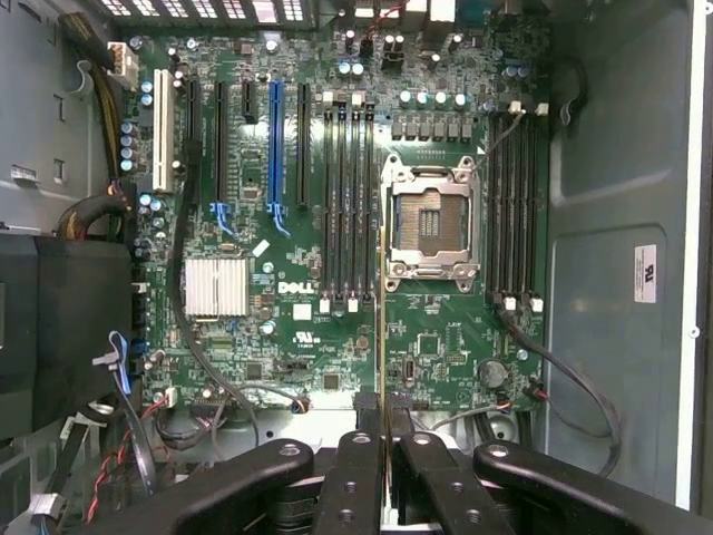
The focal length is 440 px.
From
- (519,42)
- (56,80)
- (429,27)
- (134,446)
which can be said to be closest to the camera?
(134,446)

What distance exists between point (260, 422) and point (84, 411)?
5.01 inches

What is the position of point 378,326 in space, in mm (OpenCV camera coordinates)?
(17, 40, 334)

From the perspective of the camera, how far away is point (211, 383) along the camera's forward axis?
1.093 ft

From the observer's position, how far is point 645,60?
0.236 m

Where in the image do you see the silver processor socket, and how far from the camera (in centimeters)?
(429,217), 33.2 centimeters

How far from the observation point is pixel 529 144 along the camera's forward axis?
1.097ft

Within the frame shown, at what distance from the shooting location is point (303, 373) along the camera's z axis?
335mm

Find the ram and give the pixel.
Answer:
[381,324]

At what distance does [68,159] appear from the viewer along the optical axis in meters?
0.277

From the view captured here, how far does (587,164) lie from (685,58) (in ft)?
0.304

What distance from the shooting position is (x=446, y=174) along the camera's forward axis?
331 mm

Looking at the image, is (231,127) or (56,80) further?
(231,127)

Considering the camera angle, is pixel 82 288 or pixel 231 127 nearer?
pixel 82 288

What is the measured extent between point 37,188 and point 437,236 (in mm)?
259

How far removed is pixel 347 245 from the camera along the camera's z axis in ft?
1.086

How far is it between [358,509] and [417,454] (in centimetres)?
3.0

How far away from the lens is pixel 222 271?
1.072 ft

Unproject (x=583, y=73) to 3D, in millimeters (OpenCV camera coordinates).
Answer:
(154, -135, 293)
